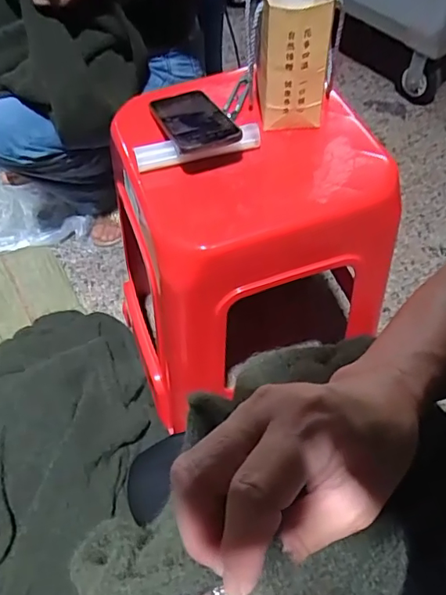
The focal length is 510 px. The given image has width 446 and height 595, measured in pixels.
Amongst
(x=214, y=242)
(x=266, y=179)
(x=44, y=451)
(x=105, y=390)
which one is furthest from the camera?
(x=105, y=390)

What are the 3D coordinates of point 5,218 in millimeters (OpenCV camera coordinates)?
(-554, -194, 1282)

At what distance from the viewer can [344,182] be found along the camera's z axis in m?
0.615

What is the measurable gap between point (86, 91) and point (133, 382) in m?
0.522

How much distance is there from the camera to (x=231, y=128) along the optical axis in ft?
2.029

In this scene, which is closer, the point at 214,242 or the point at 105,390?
the point at 214,242

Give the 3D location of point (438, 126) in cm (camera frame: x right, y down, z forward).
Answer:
(57.9, -45.4, 146.3)

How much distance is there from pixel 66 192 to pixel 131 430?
1.837 ft

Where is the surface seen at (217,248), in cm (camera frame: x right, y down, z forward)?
(-0.8, -5.1, 56.9)

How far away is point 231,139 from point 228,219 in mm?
91

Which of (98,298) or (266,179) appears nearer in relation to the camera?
(266,179)

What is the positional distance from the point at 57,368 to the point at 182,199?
1.435ft

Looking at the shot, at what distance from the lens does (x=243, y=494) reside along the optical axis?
16.8 centimetres

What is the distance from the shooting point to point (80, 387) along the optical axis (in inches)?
33.72

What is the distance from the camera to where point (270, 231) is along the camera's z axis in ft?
1.905

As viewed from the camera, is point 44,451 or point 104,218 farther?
point 104,218

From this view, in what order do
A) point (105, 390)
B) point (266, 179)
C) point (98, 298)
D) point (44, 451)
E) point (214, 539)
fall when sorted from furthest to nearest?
point (98, 298), point (105, 390), point (44, 451), point (266, 179), point (214, 539)

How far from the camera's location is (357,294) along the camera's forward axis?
0.724 meters

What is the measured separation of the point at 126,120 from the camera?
2.311 ft

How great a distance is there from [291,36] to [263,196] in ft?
0.538

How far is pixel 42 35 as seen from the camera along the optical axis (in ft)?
2.772

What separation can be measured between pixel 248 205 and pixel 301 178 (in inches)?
3.04

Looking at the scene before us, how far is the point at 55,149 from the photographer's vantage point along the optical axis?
95.0 cm
